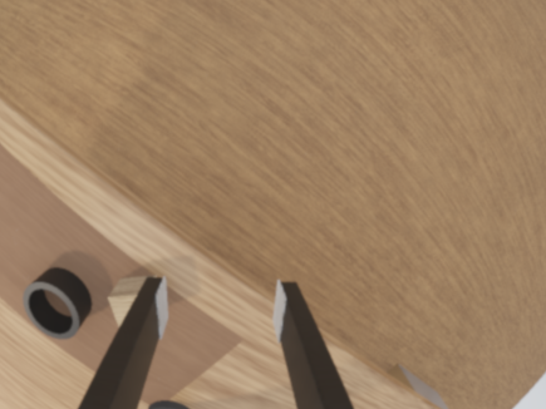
**Question:** I'd like the distance from the camera to pixel [278, 270].
**Answer:** 122.7 centimeters

**Question:** depth from camera for pixel [363, 236]
**Answer:** 125.1 centimeters

**Question:** Tell me by how much pixel [148, 87] is farther from the camera than pixel [210, 305].
**Answer:** 60.5 centimeters

**Question:** Pixel [186, 74] is it farther from camera than pixel [0, 231]? Return a boolean.
**Answer:** True

**Question:** Pixel [262, 97] — depth?
**Answer:** 105.8 centimeters

**Question:** How much distance lies between pixel [262, 97] and pixel [278, 270], point to point?
**Answer:** 70.4 centimeters

**Question:** So how far is pixel [0, 231] from pixel [363, 236]?
**Answer:** 124.7 centimeters

